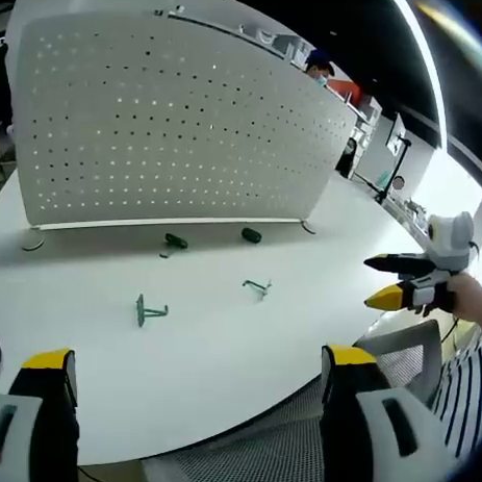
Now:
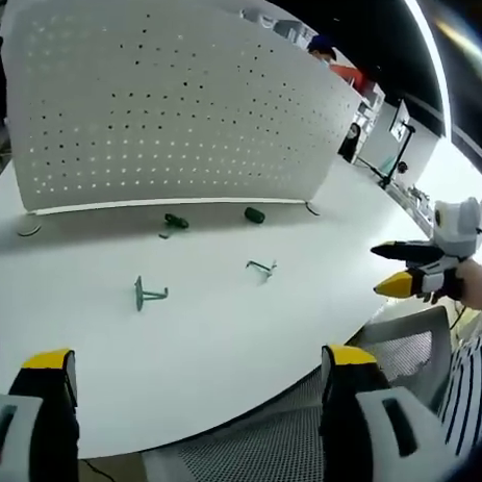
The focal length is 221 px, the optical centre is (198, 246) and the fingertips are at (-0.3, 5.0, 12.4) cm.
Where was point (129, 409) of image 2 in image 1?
[130, 417]
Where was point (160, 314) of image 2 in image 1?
[161, 331]
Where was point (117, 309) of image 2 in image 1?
[118, 325]
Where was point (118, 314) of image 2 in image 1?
[119, 330]
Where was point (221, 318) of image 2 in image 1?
[218, 334]
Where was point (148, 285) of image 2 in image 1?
[149, 303]
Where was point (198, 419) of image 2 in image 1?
[198, 425]
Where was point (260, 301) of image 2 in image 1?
[257, 319]
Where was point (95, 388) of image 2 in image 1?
[96, 397]
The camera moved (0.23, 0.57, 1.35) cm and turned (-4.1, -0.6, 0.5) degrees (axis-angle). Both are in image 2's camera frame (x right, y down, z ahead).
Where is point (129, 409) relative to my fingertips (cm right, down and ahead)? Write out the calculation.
Same point in image 1: (130, 417)
Lens distortion: too large to triangulate
Depth by eye ≈ 17.4 cm
Right of the camera ≈ -7.1 cm
Down from the camera ≈ 16.8 cm
From the fingertips = (right, down, depth) − fingertips = (-7.1, 16.8, 17.4) − (-0.3, 5.0, 12.4) = (-6.8, 11.8, 5.0) cm
Between the fingers? no
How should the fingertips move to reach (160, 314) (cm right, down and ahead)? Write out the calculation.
Same point in image 1: (161, 331)
Lens distortion: small
With the camera's turn undone = (161, 331) rotated by (4.1, 0.6, -0.5) degrees = (165, 313)
Parallax in x = 165 − 160 = 5 px, too small to triangulate
Depth by eye ≈ 26.4 cm
Right of the camera ≈ -4.7 cm
Down from the camera ≈ 8.5 cm
From the fingertips = (right, down, depth) − fingertips = (-4.7, 8.5, 26.4) − (-0.3, 5.0, 12.4) = (-4.4, 3.5, 14.0) cm
Between the fingers? no
